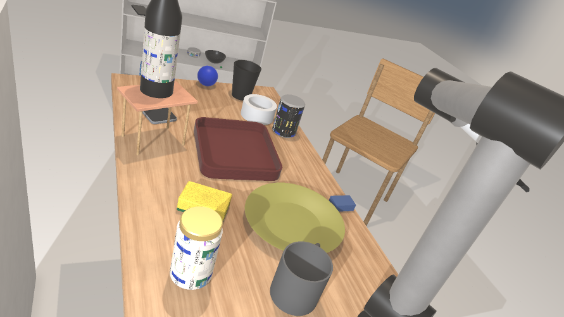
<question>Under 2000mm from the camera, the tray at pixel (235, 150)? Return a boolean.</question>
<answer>True</answer>
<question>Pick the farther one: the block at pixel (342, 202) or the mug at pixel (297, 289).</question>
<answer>The block.</answer>
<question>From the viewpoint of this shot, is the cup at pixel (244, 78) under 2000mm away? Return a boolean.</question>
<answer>True</answer>
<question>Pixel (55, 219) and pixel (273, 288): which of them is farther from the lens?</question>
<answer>Pixel (55, 219).</answer>
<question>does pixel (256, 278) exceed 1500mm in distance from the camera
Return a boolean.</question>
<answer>False</answer>
